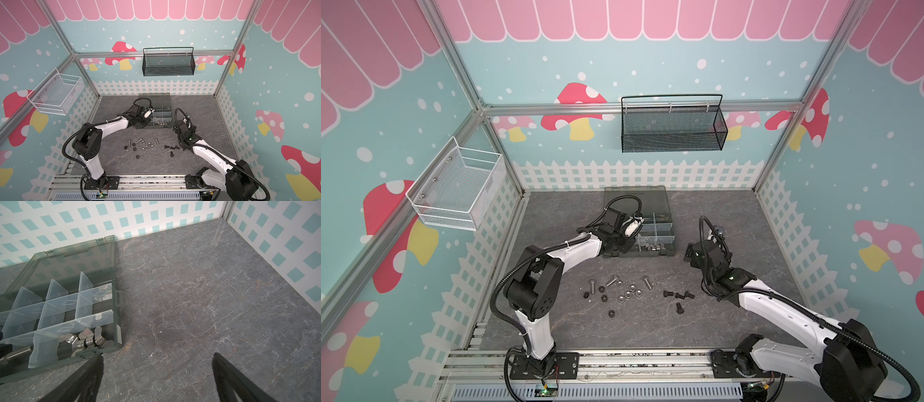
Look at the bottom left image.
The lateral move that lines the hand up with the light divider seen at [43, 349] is 218 mm left.
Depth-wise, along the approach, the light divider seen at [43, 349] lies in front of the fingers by 91 mm.
